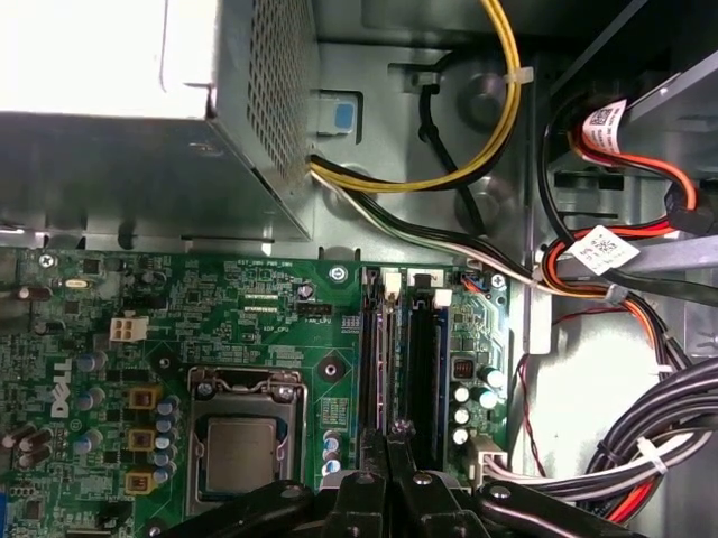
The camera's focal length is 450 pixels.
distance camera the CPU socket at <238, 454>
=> around 7.6 inches
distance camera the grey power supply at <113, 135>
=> around 2.7 inches
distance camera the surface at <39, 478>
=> around 7.8 inches
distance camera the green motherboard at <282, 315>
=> around 8.0 inches
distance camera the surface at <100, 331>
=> around 7.9 inches
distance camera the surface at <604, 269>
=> around 5.5 inches
